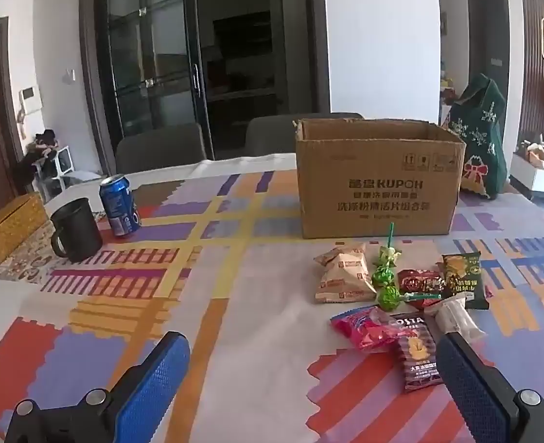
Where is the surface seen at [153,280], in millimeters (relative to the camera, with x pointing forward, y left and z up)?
(399, 172, -80)

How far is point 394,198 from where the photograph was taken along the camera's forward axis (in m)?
0.382

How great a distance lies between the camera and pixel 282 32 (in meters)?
1.512

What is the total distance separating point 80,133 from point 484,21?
4.039 metres

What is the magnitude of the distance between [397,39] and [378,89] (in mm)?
301

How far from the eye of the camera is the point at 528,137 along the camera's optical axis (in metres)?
1.849

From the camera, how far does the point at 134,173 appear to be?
37.93 inches

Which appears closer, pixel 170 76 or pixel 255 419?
pixel 255 419

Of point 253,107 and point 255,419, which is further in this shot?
point 253,107

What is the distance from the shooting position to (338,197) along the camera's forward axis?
395 millimetres

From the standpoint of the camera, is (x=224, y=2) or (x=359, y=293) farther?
(x=224, y=2)

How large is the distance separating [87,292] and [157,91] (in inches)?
65.31

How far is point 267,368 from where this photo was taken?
0.829ft

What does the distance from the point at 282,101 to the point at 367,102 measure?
0.545 meters

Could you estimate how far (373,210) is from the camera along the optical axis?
0.396 m

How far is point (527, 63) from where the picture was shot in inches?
60.85

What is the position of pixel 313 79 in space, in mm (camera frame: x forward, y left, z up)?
(1466, -201, 764)
